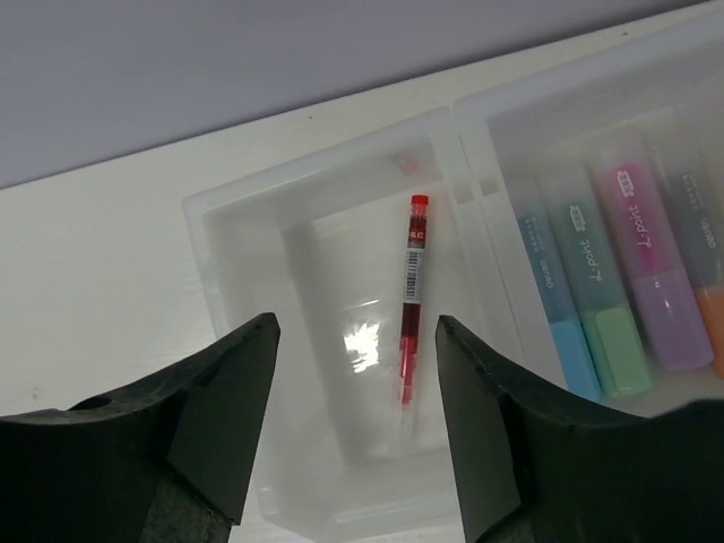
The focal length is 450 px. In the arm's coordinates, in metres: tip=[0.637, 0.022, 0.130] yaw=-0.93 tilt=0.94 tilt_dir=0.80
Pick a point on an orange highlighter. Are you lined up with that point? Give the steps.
Orange highlighter: at (707, 294)
Going straight down, the gripper lands at: (402, 311)
Gap right in the image ≈ 0.147 m
Gap up in the image ≈ 0.009 m
Image right, in the arm's axes = (cos(yaw), sin(yaw)) = (cos(-0.93), sin(-0.93)) = (0.598, -0.802)
Image up, in the arm's axes = (-sin(yaw), cos(yaw)) = (0.802, 0.598)
Move = gap right × image right + gap up × image up = 0.147 × (0.598, -0.802) + 0.009 × (0.802, 0.598) = (0.095, -0.113) m
Target = tip + move = (0.637, 0.022) + (0.095, -0.113) = (0.732, -0.091) m
Distance to move = √(0.095² + (-0.113)²) = 0.148 m
Lined up (within 0.02 m)? 0.148 ≥ 0.02, so no
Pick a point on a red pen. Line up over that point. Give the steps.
Red pen: at (412, 296)
Going straight down, the gripper lands at: (402, 311)
Gap right in the image ≈ 0.006 m
Gap up in the image ≈ 0.008 m
Image right, in the arm's axes = (cos(yaw), sin(yaw)) = (cos(-0.93), sin(-0.93)) = (0.598, -0.802)
Image up, in the arm's axes = (-sin(yaw), cos(yaw)) = (0.802, 0.598)
Move = gap right × image right + gap up × image up = 0.006 × (0.598, -0.802) + 0.008 × (0.802, 0.598) = (0.010, 0.000) m
Target = tip + move = (0.637, 0.022) + (0.010, 0.000) = (0.647, 0.022) m
Distance to move = √(0.010² + 0.000²) = 0.010 m
Lined up to begin with (within 0.02 m)? 0.010 < 0.02, so yes
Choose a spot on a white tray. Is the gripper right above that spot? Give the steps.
White tray: at (317, 158)
Going straight down, the gripper lands at: (402, 311)
Gap right in the image ≈ -0.023 m
Gap up in the image ≈ 0.065 m
Image right, in the arm's axes = (cos(yaw), sin(yaw)) = (cos(-0.93), sin(-0.93)) = (0.598, -0.802)
Image up, in the arm's axes = (-sin(yaw), cos(yaw)) = (0.802, 0.598)
Move = gap right × image right + gap up × image up = -0.023 × (0.598, -0.802) + 0.065 × (0.802, 0.598) = (0.038, 0.057) m
Target = tip + move = (0.637, 0.022) + (0.038, 0.057) = (0.675, 0.079) m
Distance to move = √(0.038² + 0.057²) = 0.069 m
Lined up (within 0.02 m)? 0.069 ≥ 0.02, so no
